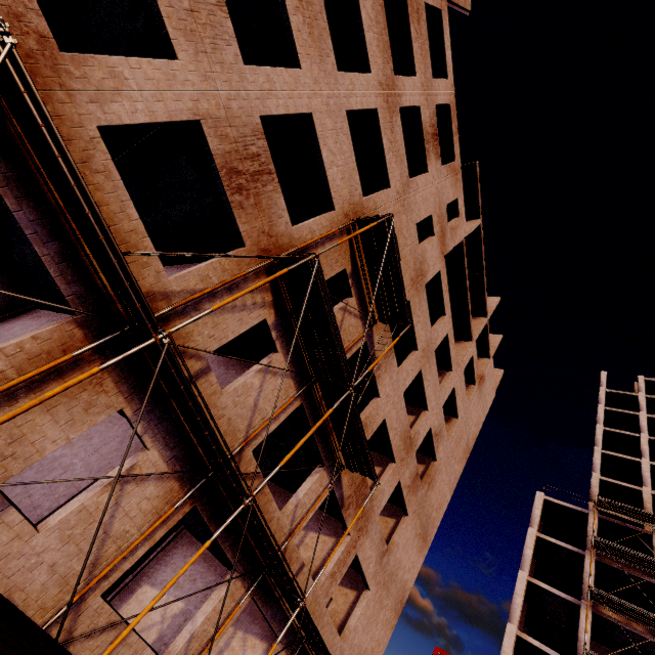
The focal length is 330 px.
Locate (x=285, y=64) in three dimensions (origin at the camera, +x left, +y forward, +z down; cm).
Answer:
(133, 1023, -820)

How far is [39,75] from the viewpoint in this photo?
207 inches

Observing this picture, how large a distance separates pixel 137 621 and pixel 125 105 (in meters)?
9.07

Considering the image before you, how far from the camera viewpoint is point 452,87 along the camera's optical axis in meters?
17.9

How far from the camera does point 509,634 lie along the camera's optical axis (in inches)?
917

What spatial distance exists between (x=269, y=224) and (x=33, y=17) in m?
5.32

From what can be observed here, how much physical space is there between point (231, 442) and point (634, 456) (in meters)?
52.5

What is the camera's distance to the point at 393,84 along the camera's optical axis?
13.3m

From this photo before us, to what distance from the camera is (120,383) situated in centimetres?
648

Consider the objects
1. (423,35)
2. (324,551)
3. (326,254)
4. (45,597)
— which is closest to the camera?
(45,597)

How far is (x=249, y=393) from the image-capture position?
8891 mm

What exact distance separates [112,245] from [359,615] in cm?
1732

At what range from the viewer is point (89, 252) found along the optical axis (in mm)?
5941

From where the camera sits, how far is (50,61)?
17.6ft

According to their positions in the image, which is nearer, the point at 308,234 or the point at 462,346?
the point at 308,234

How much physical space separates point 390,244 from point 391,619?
736 inches

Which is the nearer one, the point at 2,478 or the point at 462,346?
the point at 2,478

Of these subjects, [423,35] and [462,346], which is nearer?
[423,35]

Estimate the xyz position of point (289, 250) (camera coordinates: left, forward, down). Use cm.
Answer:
(113, 962, -227)

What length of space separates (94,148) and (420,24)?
15.9 m

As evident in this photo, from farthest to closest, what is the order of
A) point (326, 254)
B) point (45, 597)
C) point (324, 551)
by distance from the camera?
1. point (324, 551)
2. point (326, 254)
3. point (45, 597)

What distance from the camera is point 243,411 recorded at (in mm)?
8781

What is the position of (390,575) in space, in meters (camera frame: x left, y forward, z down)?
(-3.14, 16.31, 12.36)
